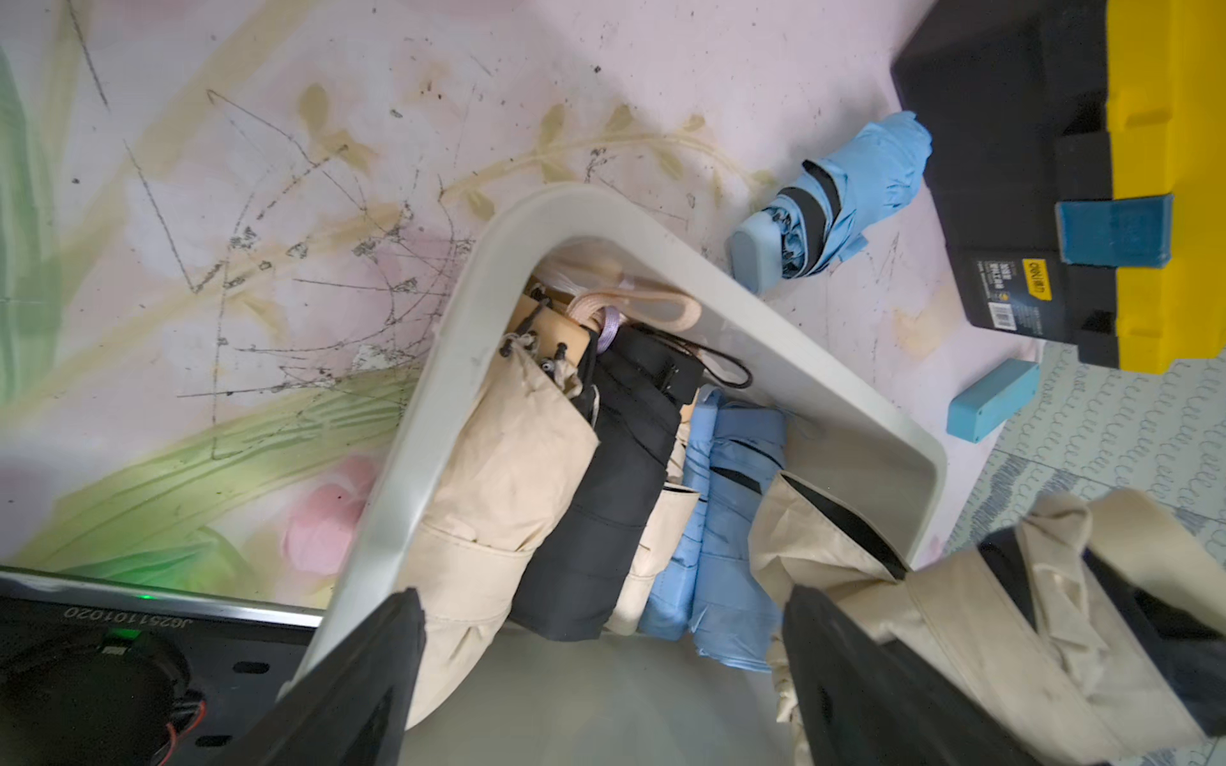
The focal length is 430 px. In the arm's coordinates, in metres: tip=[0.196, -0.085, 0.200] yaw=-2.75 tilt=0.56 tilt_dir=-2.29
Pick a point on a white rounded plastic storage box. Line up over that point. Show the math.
White rounded plastic storage box: at (594, 227)
Where the gripper would land: (514, 487)
Offset right in the picture ~ 0.018 m
Offset up in the picture ~ 0.079 m
Picture right, in the arm's axes = (cos(yaw), sin(yaw)) = (cos(-2.75), sin(-2.75)) = (-0.924, -0.382)
Picture up, in the arm's axes = (-sin(yaw), cos(yaw)) = (0.382, -0.924)
Move = offset right * picture right + offset up * picture up = 0.018 * (-0.924, -0.382) + 0.079 * (0.382, -0.924) = (0.014, -0.080) m
Target = tip + move = (0.196, -0.085) + (0.014, -0.080) = (0.210, -0.165) m
Length of the move = sqrt(0.014**2 + (-0.080)**2) = 0.081 m
Already lined up (within 0.02 m)? 0.081 >= 0.02, so no
